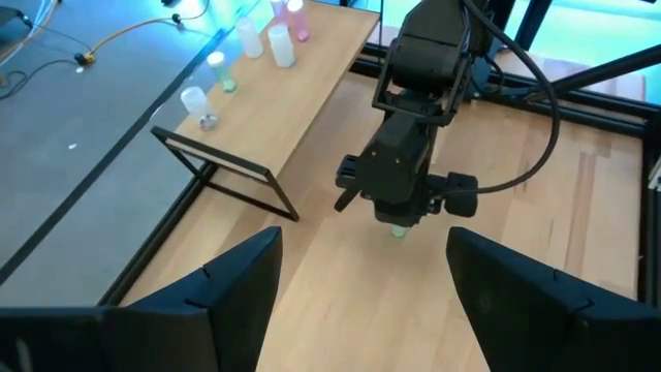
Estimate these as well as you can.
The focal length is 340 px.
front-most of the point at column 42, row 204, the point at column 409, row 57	the point at column 409, row 57
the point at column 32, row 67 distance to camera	2.29 m
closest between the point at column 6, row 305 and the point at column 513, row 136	the point at column 513, row 136
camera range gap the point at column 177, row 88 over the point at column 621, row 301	1.99 m
